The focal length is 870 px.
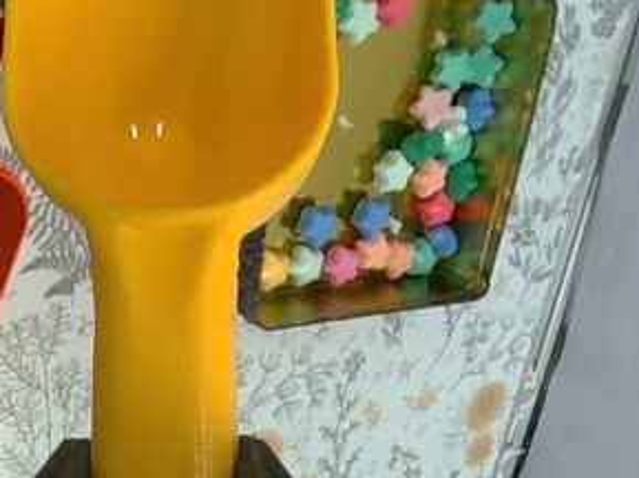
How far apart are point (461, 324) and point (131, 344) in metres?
0.509

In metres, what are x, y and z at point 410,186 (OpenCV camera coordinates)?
(0.051, -0.029, 0.532)

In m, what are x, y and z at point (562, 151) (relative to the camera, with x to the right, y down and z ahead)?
(0.158, -0.055, 0.617)

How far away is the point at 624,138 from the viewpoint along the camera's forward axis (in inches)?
26.07

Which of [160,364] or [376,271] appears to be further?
[376,271]

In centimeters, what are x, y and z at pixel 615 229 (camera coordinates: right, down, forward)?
(21.1, -0.5, 67.4)

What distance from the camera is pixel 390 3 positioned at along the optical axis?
1.530 ft

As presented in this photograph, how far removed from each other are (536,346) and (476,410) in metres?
0.066

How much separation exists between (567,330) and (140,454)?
0.630m

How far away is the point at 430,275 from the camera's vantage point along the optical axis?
21.93 inches

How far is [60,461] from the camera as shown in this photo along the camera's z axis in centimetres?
12.2

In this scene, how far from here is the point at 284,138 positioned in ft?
0.445

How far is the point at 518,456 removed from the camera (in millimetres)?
735

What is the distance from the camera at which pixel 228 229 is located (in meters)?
0.132

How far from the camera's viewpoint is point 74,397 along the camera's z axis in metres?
0.450

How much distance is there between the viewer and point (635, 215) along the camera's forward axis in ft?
2.169

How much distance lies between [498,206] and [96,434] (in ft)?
1.423

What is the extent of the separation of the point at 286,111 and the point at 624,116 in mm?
569

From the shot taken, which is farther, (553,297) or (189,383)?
(553,297)

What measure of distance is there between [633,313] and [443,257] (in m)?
0.190

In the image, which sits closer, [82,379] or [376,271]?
[82,379]

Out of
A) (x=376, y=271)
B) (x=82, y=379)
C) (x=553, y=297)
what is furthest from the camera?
(x=553, y=297)

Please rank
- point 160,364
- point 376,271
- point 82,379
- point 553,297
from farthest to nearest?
point 553,297, point 376,271, point 82,379, point 160,364
